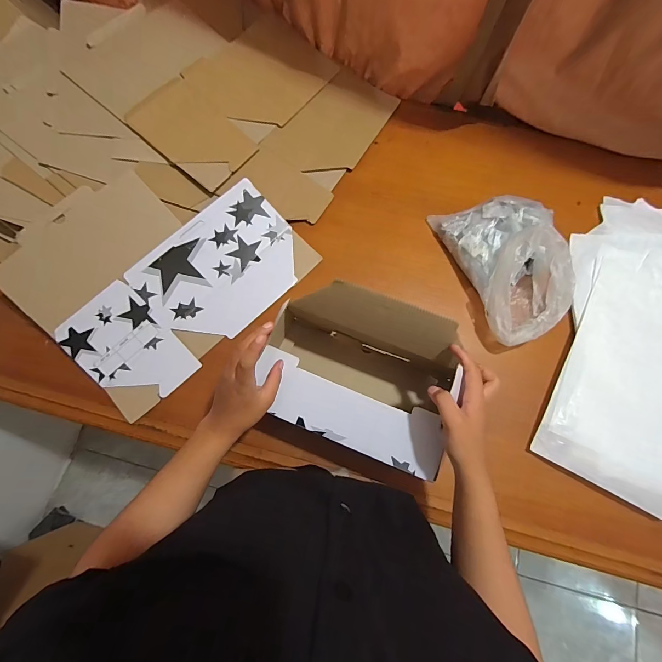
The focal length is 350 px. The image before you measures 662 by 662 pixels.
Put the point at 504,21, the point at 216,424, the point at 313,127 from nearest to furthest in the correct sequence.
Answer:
the point at 216,424
the point at 504,21
the point at 313,127

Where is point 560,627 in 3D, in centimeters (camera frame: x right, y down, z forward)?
(78.5, 101.3, 118.4)

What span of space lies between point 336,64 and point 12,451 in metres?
1.448

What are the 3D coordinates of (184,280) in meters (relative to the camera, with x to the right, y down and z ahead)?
(-0.254, -0.087, 0.601)

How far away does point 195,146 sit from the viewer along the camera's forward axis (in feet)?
2.040

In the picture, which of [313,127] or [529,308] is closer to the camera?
[529,308]

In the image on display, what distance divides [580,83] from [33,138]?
0.933 m

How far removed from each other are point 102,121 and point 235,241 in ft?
0.948

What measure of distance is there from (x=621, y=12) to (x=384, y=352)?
0.608 m

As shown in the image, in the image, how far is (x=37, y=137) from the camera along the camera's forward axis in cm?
56.4

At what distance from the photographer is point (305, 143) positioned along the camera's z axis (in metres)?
0.675

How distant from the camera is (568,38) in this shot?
0.561 meters

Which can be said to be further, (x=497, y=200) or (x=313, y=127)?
(x=313, y=127)

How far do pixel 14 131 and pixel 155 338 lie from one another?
0.399 m

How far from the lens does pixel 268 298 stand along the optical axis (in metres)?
0.615

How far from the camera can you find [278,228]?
635 millimetres

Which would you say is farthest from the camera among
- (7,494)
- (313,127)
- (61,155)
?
(7,494)

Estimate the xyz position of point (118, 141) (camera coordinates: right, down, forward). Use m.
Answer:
(-0.360, -0.321, 0.587)

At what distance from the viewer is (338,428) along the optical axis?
45.6 cm

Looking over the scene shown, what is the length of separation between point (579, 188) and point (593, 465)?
0.519 meters

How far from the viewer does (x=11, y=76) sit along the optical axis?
22.58 inches

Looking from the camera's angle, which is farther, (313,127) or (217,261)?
(313,127)

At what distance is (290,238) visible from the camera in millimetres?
635
